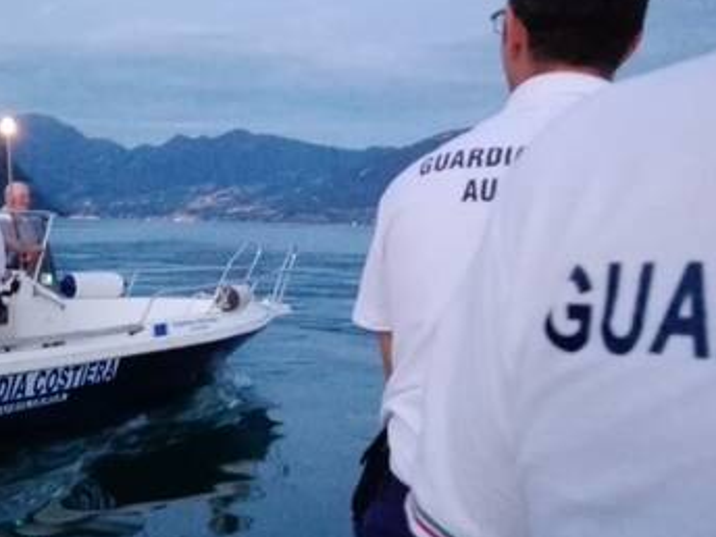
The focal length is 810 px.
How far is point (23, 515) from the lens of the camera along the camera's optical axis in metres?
6.23

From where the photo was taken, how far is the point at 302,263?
40822 millimetres

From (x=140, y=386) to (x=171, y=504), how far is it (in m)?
2.21

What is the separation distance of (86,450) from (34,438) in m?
0.53

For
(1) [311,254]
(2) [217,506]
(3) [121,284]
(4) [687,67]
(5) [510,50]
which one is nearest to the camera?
(4) [687,67]

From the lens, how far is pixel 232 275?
31485 mm

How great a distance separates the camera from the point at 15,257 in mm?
9428

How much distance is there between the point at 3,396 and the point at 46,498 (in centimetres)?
110

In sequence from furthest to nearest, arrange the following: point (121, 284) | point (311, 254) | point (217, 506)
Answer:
point (311, 254), point (121, 284), point (217, 506)

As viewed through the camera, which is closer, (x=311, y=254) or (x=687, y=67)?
(x=687, y=67)

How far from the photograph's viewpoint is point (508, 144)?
5.59ft

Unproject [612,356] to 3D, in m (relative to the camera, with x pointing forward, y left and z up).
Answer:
(0.79, -0.24, -0.08)

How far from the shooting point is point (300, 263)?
134ft

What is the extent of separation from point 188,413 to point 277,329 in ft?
28.0

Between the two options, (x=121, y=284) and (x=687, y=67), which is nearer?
(x=687, y=67)

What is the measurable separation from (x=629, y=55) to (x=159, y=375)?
319 inches

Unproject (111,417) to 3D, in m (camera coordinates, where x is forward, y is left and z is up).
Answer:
(8.71, 2.75, -1.66)

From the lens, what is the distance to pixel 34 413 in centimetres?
752

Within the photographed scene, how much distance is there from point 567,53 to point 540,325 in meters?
0.99

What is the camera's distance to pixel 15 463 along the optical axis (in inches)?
287

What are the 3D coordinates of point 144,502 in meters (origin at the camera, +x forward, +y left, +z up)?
(6.93, 1.90, -2.08)

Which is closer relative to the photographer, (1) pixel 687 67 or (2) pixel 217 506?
(1) pixel 687 67

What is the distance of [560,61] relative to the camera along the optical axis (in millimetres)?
1683
